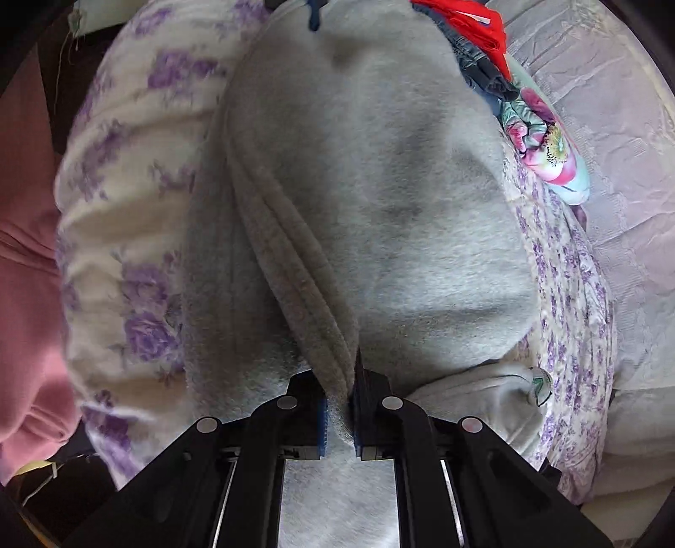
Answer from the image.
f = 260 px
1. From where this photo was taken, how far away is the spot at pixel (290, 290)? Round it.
Roughly 10cm
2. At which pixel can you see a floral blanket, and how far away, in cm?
(544, 152), 32cm
